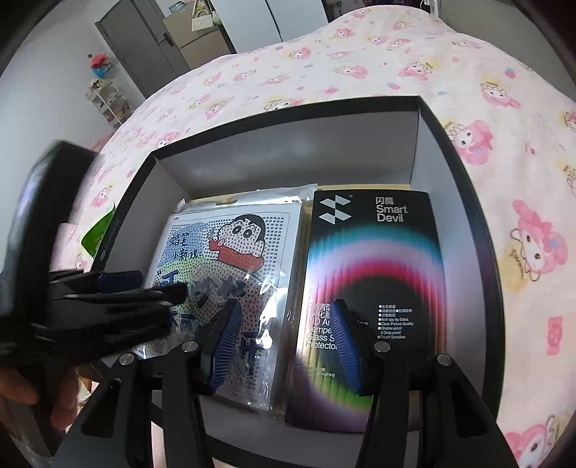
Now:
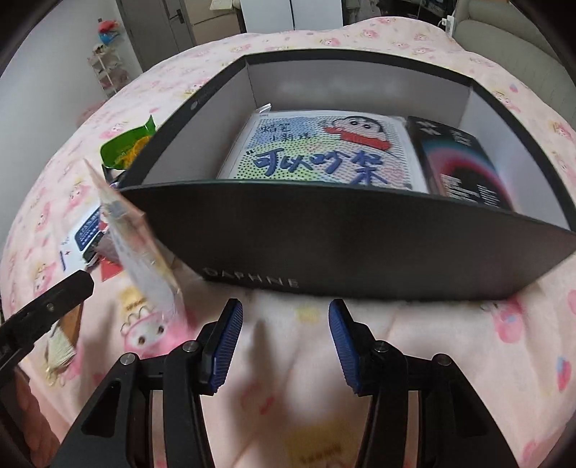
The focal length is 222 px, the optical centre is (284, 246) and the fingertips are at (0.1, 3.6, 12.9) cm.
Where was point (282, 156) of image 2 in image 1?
[175, 281]
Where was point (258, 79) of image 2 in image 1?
[173, 169]
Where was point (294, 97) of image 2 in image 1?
[211, 178]
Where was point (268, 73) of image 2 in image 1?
[177, 164]
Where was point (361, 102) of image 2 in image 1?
[277, 170]
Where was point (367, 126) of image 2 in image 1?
[247, 233]
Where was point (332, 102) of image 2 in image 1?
[246, 177]
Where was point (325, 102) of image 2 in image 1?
[239, 179]
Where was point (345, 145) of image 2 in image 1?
[218, 269]
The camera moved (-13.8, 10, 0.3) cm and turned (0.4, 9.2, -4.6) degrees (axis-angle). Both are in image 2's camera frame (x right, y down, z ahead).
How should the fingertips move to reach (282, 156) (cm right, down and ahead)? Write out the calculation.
Same point in image 1: (175, 281)
Lens distortion: too large to triangulate
Depth by eye ≈ 17.4 cm
Right of the camera ≈ -0.2 cm
Down from the camera ≈ -7.4 cm
Offset = (right, down, depth) - fingertips = (-0.2, -7.4, 17.4) - (0.1, 3.6, 12.9) = (-0.3, -11.0, 4.5) cm
Would closing now pinch that exact spot? no
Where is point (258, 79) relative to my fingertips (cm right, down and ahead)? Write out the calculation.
Same point in image 1: (173, 169)
Lens distortion: too large to triangulate
Depth by eye ≈ 21.4 cm
Right of the camera ≈ -3.2 cm
Down from the camera ≈ -20.4 cm
Offset = (right, down, depth) - fingertips = (-3.2, -20.4, 21.4) - (0.1, 3.6, 12.9) = (-3.3, -24.0, 8.5) cm
Would closing now pinch that exact spot? no
